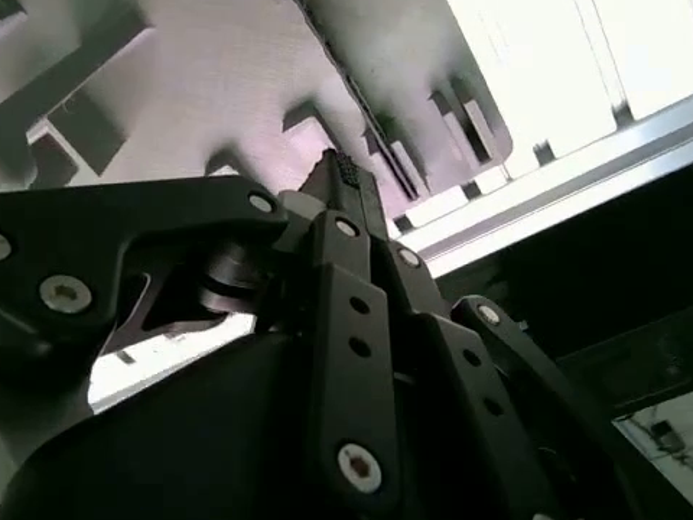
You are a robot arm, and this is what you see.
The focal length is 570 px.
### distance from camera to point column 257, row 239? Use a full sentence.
The camera is separated from point column 257, row 239 by 112 mm.

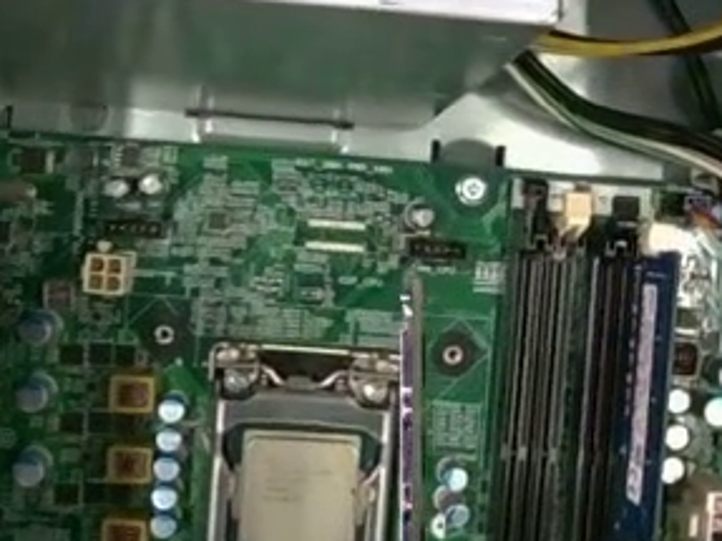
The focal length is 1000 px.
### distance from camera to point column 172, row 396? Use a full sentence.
The camera is separated from point column 172, row 396 by 255 mm.

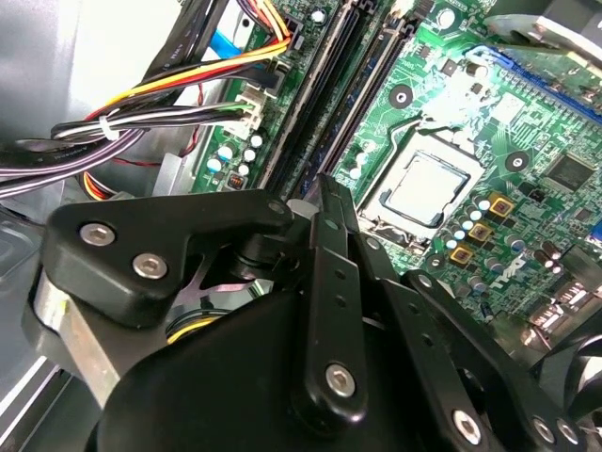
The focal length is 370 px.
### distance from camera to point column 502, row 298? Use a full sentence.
The camera is separated from point column 502, row 298 by 248 mm.

